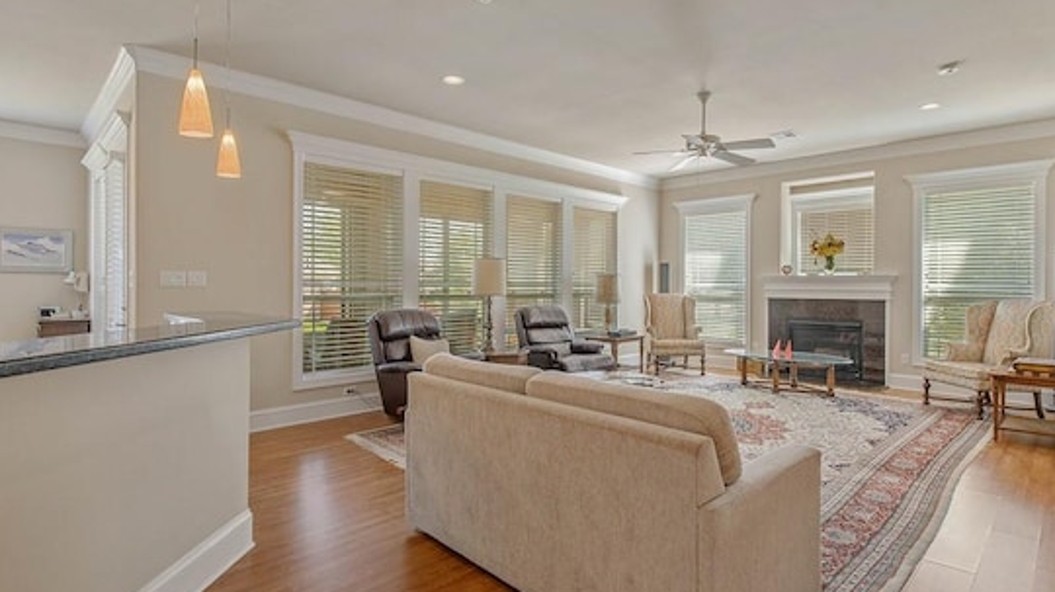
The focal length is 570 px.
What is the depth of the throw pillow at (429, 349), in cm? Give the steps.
Edge pixels: (410, 351), (449, 351)
True size ≈ 33.3 cm
Apparent size = 449 − 410 = 39 px
Distance from the camera = focal length × true size ÷ apparent size = 570 × 33.3 ÷ 39 = 486.7 cm
